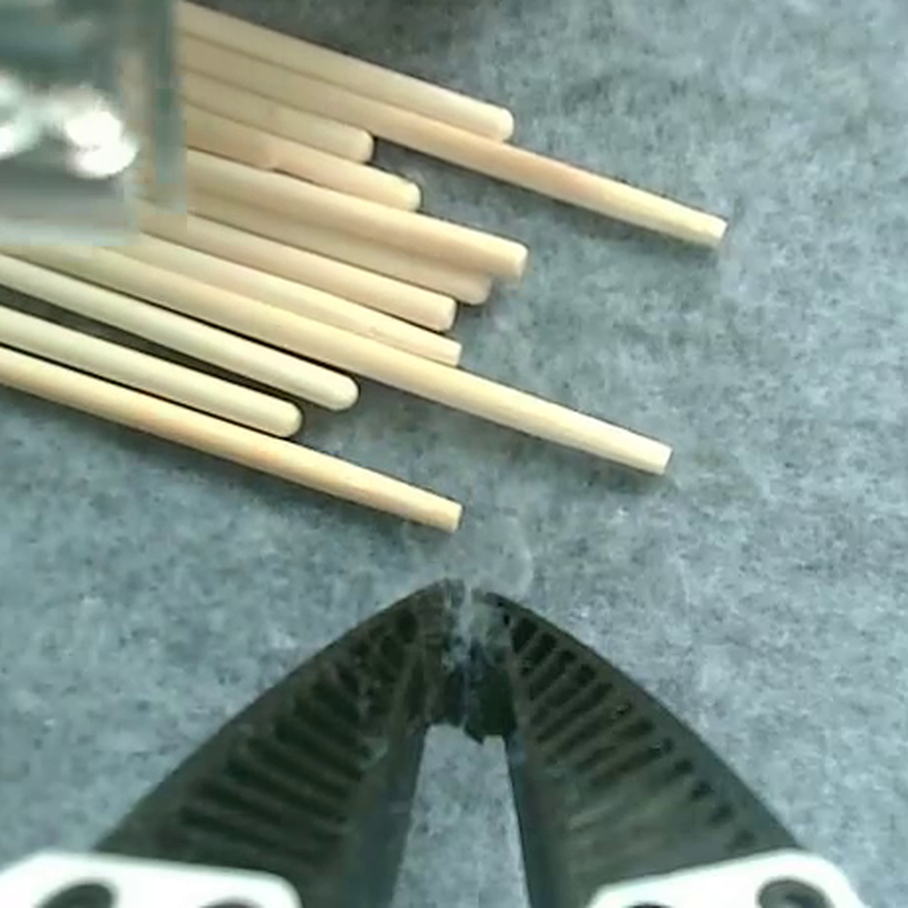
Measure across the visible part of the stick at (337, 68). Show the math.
Physical span ≈ 6.2 cm
Opposite edges: (175, 13), (513, 129)
Apparent span = √((513 − 175)² + (129 − 13)²) = 357 px
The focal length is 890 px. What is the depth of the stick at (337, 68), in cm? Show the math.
Depth = focal length × physical span / apparent span = 890 × 6.2 / 357 = 15.5 cm
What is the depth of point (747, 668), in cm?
13.4
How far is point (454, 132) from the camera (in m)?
0.15
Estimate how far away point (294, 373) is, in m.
0.14
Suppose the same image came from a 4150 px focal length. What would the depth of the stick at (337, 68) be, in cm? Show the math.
Depth = focal length × physical span / apparent span = 4150 × 6.2 / 357 = 72.1 cm
